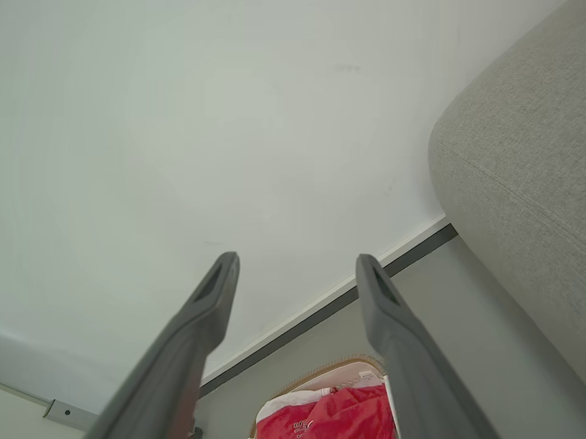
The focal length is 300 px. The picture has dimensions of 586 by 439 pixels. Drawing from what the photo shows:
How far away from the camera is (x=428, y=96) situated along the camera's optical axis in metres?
0.52

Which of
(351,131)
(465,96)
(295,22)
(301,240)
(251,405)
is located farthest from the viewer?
(251,405)

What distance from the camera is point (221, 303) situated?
8.6 cm

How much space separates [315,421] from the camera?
0.39m

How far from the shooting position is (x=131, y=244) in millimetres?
648

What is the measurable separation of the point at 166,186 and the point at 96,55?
23.1 cm

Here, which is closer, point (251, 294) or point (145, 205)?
point (145, 205)

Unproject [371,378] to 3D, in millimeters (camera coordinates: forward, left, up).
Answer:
(474, -131, -269)

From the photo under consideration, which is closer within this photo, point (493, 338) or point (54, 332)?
point (493, 338)

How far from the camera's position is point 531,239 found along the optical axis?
9.12 inches

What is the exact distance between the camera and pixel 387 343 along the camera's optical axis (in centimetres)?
7.5

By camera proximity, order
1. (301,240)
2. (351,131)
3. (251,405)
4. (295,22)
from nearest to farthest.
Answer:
1. (295,22)
2. (351,131)
3. (301,240)
4. (251,405)

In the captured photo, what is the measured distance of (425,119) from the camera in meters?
0.54

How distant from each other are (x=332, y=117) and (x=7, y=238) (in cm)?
72.9

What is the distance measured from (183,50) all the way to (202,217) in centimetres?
29.8

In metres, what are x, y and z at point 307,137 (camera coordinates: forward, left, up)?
(0.548, -0.024, 0.148)

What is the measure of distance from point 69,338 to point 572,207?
1.07 m

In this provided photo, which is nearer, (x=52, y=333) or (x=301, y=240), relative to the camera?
(x=301, y=240)

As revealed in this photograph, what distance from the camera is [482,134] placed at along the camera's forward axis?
0.31 meters

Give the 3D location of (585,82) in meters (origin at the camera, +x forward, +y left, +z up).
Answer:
(0.229, -0.237, 0.113)

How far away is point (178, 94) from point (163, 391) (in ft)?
1.75

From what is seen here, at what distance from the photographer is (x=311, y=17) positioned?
45.9cm

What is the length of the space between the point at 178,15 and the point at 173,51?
0.05 meters
